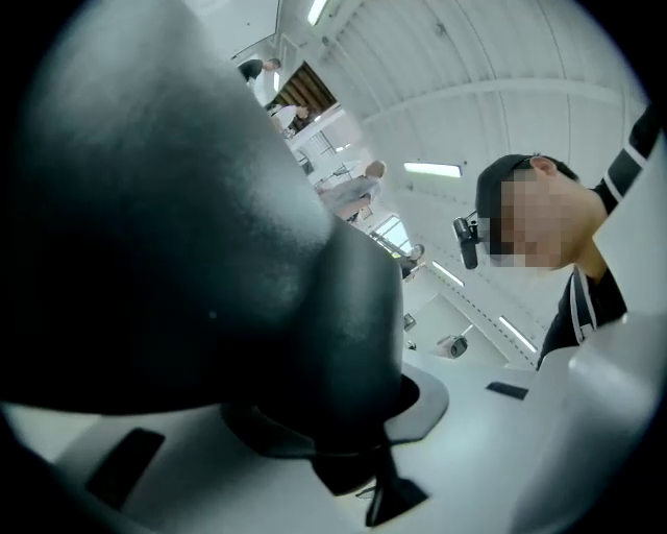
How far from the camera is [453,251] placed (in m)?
3.832

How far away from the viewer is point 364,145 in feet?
10.577

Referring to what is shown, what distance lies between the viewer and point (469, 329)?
14.526ft

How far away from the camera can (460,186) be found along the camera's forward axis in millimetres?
2257

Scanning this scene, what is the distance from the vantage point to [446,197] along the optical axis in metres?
2.781

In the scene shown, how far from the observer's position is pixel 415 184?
3364 millimetres

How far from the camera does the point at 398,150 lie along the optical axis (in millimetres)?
2938

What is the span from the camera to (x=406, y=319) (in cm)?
527.9
